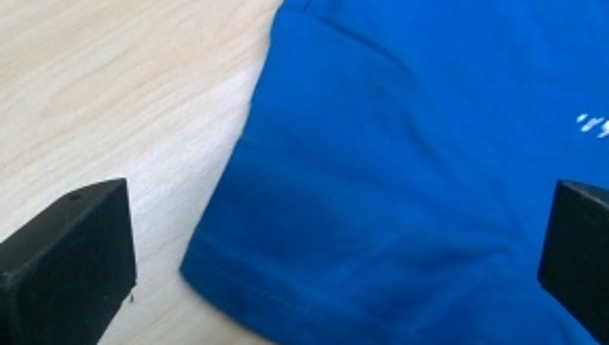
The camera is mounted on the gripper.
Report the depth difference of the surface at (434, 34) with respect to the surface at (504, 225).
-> 0.03m
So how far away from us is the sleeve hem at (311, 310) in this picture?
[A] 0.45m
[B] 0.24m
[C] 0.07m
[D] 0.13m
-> [D]
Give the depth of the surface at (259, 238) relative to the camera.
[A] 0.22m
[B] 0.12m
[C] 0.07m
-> [B]
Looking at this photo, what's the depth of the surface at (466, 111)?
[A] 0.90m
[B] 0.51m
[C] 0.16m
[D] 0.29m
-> [C]
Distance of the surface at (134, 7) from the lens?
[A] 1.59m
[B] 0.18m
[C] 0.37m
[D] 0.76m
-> [B]
